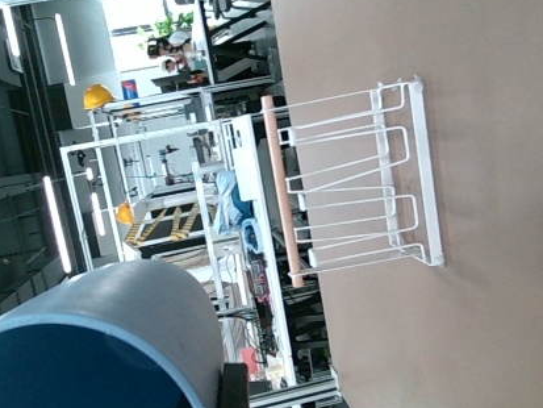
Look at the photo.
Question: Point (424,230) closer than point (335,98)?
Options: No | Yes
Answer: Yes

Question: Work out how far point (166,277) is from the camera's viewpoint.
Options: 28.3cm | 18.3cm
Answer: 18.3cm

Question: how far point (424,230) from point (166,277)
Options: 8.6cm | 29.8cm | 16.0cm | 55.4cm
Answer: 55.4cm

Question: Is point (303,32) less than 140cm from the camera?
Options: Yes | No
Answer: Yes

